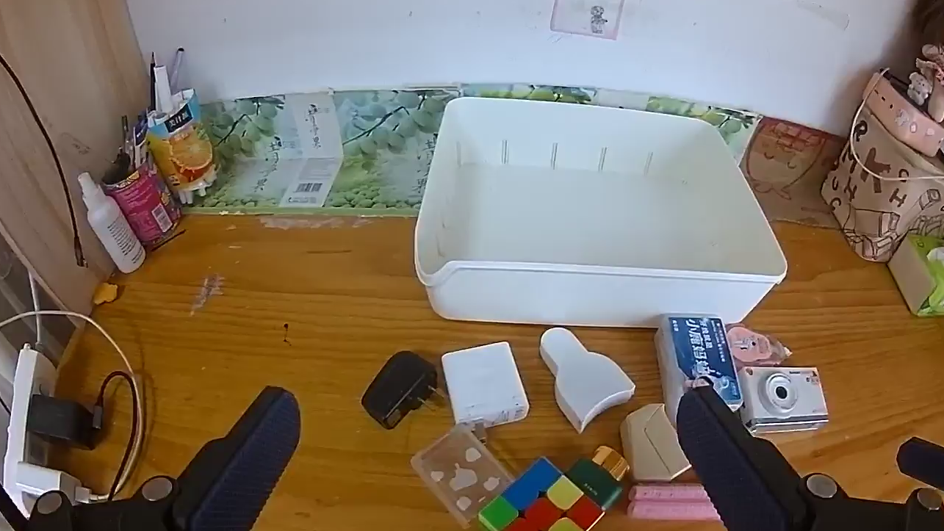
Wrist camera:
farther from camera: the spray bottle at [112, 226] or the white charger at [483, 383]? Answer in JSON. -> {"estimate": "spray bottle"}
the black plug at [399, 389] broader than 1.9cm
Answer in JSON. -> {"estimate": true}
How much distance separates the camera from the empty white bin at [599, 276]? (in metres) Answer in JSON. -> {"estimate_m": 0.323}
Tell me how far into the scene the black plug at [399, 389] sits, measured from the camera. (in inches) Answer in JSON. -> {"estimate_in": 12.6}
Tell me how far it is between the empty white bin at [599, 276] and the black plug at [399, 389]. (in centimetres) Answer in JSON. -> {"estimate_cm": 16.9}
